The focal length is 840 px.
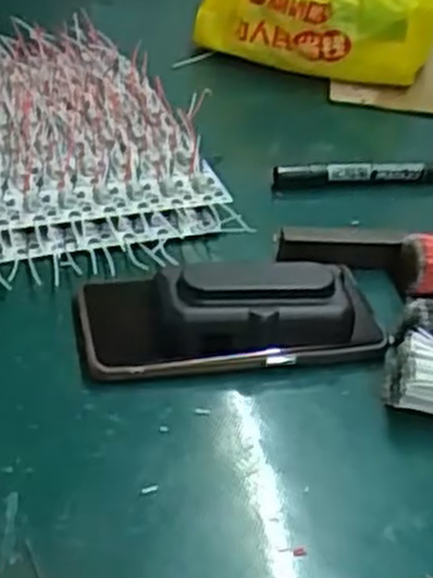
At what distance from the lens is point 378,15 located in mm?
668

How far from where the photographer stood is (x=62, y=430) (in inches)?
15.73

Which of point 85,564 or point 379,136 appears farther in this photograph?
point 379,136

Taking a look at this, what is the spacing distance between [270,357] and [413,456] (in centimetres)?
8.7

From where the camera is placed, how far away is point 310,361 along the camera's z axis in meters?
0.45

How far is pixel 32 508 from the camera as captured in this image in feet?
1.19

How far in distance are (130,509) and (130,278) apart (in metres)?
0.16

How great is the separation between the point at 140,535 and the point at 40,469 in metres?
0.06

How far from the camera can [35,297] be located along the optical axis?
0.47 m

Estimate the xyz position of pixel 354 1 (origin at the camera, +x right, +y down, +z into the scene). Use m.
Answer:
(0.109, -0.229, 0.671)

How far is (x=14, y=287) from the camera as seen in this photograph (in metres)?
0.48

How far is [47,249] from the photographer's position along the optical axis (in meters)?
0.51

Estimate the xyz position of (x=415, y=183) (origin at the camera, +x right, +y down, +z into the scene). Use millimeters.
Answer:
(143, -76, 610)

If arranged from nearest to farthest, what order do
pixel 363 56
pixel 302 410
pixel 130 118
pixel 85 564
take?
1. pixel 85 564
2. pixel 302 410
3. pixel 130 118
4. pixel 363 56

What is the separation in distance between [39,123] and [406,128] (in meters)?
0.30

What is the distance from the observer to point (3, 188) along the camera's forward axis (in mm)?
529

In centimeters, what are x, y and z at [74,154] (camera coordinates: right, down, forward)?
(-9.6, -9.1, 56.4)

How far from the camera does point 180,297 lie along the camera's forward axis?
439 millimetres

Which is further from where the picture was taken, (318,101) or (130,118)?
(318,101)

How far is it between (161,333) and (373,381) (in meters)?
0.12

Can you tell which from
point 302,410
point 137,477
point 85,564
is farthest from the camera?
point 302,410

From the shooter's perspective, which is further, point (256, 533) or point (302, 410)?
point (302, 410)

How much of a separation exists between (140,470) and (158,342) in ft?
0.24
